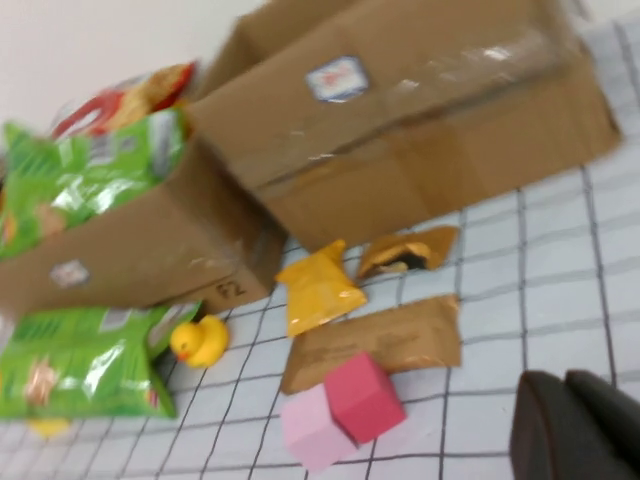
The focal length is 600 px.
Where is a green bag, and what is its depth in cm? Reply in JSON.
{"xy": [78, 362], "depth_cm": 52.7}
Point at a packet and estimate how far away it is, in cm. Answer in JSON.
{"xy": [323, 294], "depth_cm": 48.1}
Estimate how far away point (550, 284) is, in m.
0.407
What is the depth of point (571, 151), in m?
0.457
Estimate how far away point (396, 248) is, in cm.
47.5
